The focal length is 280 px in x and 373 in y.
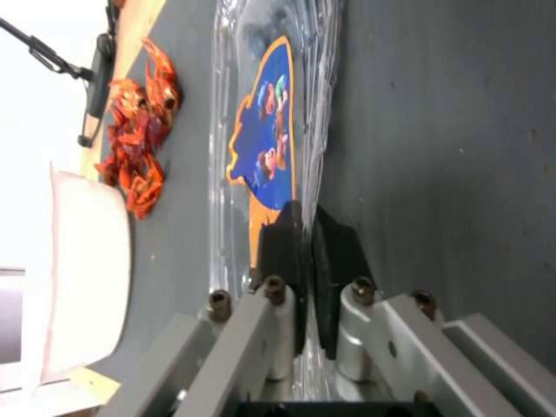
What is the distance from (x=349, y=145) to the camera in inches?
5.94

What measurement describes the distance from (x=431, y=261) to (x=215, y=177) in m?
0.183

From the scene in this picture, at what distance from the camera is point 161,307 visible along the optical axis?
0.980ft

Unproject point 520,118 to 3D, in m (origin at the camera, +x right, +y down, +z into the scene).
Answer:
(0.088, -0.025, 0.100)

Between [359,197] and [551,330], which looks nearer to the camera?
[551,330]

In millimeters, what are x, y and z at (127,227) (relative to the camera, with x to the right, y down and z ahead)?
(-203, 18, 377)

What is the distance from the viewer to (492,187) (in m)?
0.104

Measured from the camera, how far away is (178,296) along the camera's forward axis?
0.899 ft

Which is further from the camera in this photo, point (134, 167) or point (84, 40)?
point (84, 40)

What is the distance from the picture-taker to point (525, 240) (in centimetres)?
9.6

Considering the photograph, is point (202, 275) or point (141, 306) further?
point (141, 306)

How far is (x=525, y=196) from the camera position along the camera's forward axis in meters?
0.097

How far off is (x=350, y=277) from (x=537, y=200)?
0.219ft

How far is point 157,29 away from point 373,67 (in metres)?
0.385

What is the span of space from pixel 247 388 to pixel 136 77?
50.1 cm

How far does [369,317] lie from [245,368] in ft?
0.131

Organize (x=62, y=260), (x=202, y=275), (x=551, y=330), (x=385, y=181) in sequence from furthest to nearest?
(x=62, y=260) > (x=202, y=275) > (x=385, y=181) > (x=551, y=330)

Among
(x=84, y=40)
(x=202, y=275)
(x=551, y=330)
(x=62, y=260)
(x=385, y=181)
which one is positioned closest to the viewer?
(x=551, y=330)

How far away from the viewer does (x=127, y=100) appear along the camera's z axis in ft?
1.301

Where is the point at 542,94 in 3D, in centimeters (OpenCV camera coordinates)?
(9.3, -3.0, 9.7)

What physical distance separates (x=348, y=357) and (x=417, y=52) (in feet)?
0.355

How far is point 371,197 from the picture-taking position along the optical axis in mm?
139

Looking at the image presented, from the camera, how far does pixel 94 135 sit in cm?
67.0
